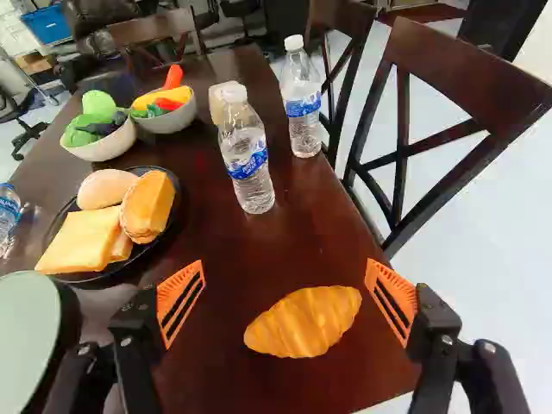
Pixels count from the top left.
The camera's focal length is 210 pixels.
(1) Between the surface at x=366, y=385 and the surface at x=210, y=146, what's closest to the camera?
Solution: I'd say the surface at x=366, y=385.
(2) Between the surface at x=210, y=369 and the surface at x=157, y=217, what's closest to the camera?
Solution: I'd say the surface at x=210, y=369.
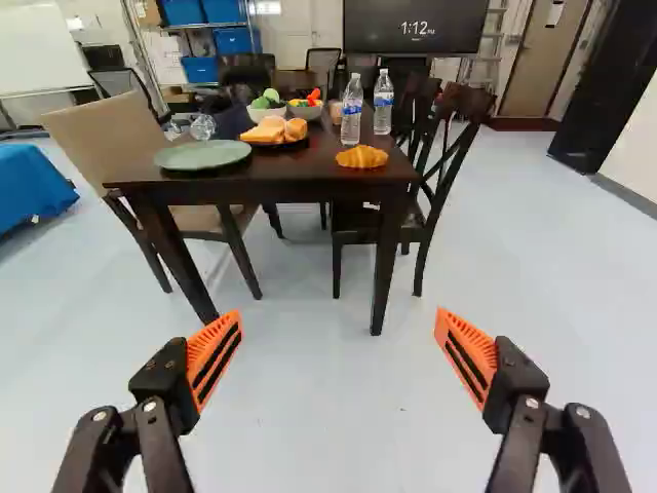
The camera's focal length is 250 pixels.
(3) Between the surface at x=462, y=53 and the surface at x=374, y=247, what's closest to the camera?
Solution: I'd say the surface at x=374, y=247.
(4) Between the surface at x=299, y=244 and the surface at x=107, y=459, what's closest to the camera?
Solution: I'd say the surface at x=107, y=459.
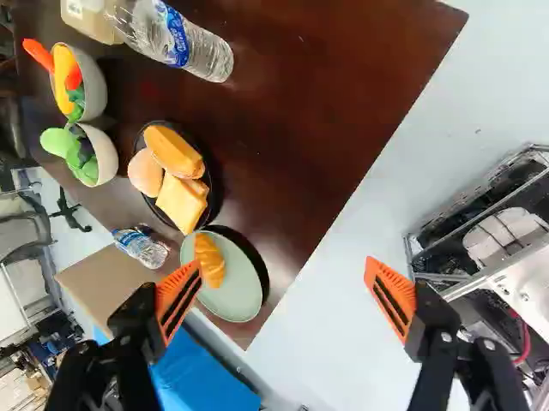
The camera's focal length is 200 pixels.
(5) Between the surface at x=322, y=360 and the surface at x=393, y=181, what's closest to the camera?
Solution: I'd say the surface at x=393, y=181.
(6) Between the surface at x=225, y=299 and the surface at x=401, y=175, what's closest to the camera?
Solution: I'd say the surface at x=225, y=299.
